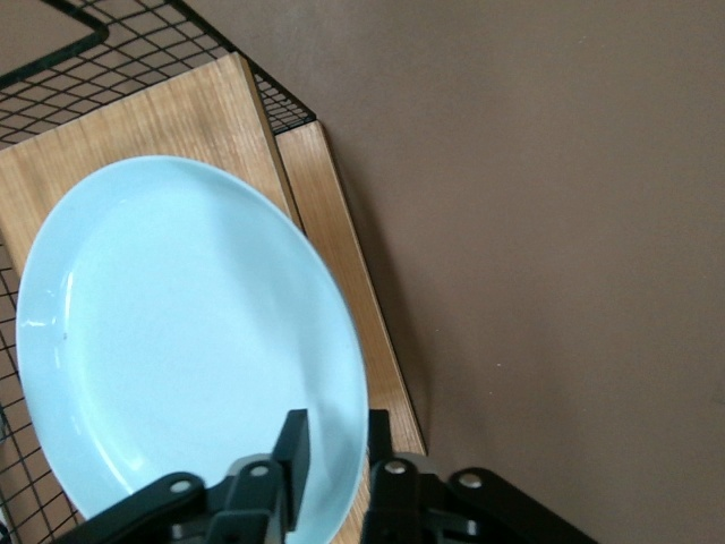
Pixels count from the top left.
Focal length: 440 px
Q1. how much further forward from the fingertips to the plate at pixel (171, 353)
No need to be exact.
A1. 0.04 m.

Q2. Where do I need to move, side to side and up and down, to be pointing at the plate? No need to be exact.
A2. Left 0.08 m, then up 0.02 m.

